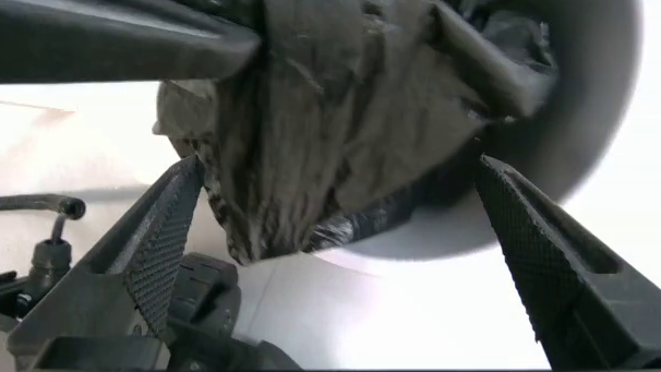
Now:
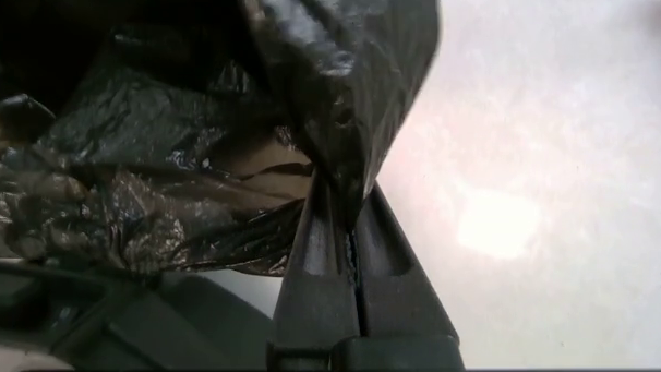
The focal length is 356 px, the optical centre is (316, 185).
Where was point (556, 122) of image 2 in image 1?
[639, 260]
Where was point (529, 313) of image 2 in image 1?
out of view
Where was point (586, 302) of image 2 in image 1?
out of view
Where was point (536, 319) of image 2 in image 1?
out of view
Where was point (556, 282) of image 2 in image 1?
out of view
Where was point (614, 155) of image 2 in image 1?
out of view
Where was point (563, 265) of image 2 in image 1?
out of view
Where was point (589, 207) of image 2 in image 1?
out of view
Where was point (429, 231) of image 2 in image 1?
[505, 344]
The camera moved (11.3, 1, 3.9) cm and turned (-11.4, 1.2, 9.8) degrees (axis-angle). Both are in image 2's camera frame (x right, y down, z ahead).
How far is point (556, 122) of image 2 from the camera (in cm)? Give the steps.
Match in image 1: (639, 260)
Lens distortion: small
Without the rotation = (639, 260) rotated by (11.4, -1.2, -9.8) degrees = (626, 134)
Parallax in x = 626 − 556 = 70 px
Pixels from centre = 626 − 316 = 310 px
Depth = (focal length × move right − pixels from centre × move ahead) ÷ parallax = (356 × 11.3 − 310 × 3.9) ÷ 70 = (4022.8 − 1209) ÷ 70 = 2813.8 ÷ 70 = 40.2 cm
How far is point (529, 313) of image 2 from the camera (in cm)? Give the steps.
Match in image 1: out of view, so can't triangulate
Depth ≈ 43.9 cm
